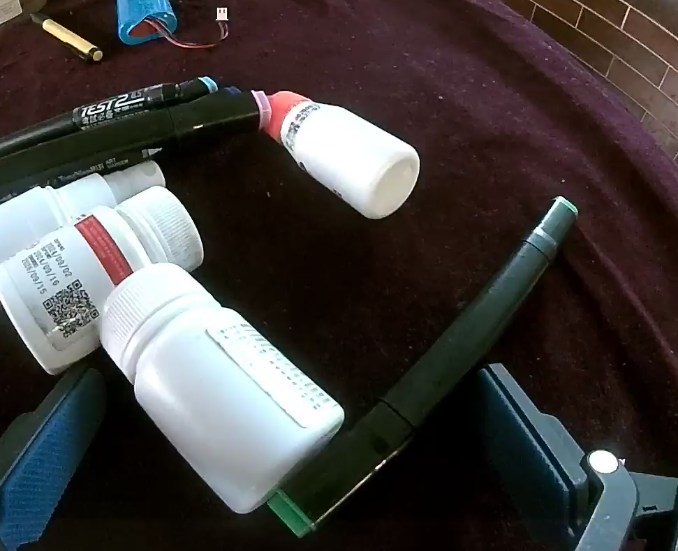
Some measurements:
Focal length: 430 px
Prompt: I want to know how far point x=328, y=73 is from the camera. A rough figure will do.
Response: About 194 mm from the camera.

Prompt: What's the as-the-crow-flies distance from point x=377, y=117 to point x=612, y=61? A rough figure will do.
Response: approx 713 mm

Prompt: distance from camera to point x=366, y=403? A rough figure will do.
Response: Looks like 112 mm.

Prompt: Could you estimate how far point x=377, y=117 is from the camera? A rough figure will do.
Response: 178 mm, roughly.

Prompt: Taking depth into account, what's the distance between point x=68, y=79 and point x=329, y=141? A rough figure will do.
Response: About 165 mm, straight-line.

